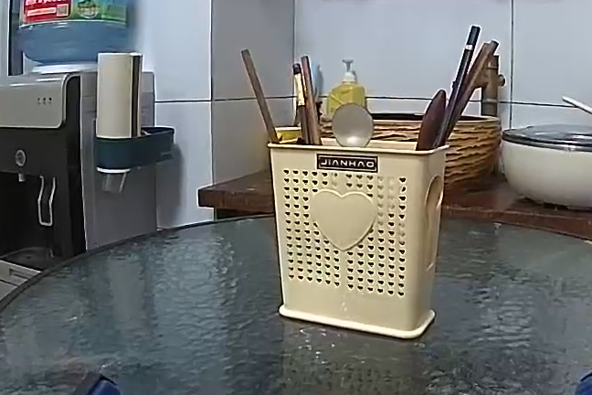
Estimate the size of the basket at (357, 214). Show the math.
Actual span ~ 13.8 cm
Opposite edges: (277, 231), (436, 243)
Apparent span = sqrt((436 - 277)**2 + (243 - 231)**2) = 159 px
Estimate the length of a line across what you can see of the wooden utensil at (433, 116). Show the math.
Actual span ~ 5.1 cm
Opposite edges: (424, 150), (441, 89)
Apparent span = sqrt((441 - 424)**2 + (150 - 89)**2) = 63 px
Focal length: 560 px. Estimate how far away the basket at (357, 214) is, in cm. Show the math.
Depth = focal length * actual span / apparent span = 560 * 13.8 / 159 = 48.6 cm
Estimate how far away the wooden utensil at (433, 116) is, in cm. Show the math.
Depth = focal length * actual span / apparent span = 560 * 5.1 / 63 = 45.3 cm
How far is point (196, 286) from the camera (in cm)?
58.9
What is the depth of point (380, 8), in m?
1.424
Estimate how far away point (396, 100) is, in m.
1.460
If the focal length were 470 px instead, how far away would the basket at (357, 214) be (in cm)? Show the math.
Depth = focal length * actual span / apparent span = 470 * 13.8 / 159 = 40.8 cm
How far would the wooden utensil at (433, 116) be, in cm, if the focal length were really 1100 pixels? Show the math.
Depth = focal length * actual span / apparent span = 1100 * 5.1 / 63 = 89.0 cm
